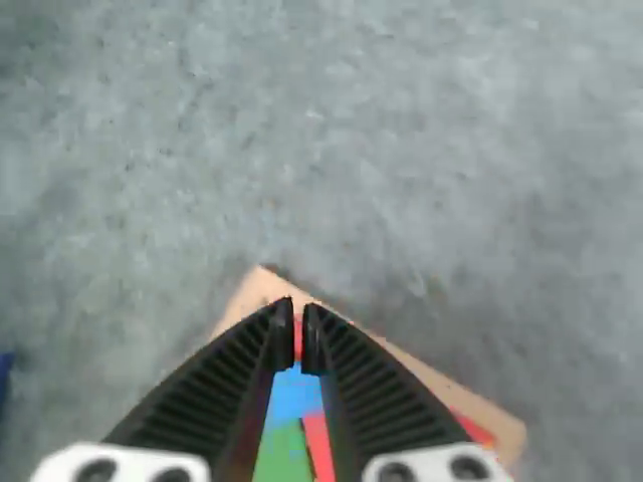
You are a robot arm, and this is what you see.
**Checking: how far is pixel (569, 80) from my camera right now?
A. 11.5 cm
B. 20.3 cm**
B.

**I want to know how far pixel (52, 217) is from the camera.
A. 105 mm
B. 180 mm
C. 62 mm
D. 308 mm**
B.

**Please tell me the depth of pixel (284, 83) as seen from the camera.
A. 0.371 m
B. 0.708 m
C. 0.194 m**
C.

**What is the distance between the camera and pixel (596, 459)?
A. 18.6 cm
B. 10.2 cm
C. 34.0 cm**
A.

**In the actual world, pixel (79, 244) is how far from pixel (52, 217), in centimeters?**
1.5 cm

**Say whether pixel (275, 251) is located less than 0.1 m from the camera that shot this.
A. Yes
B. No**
B.

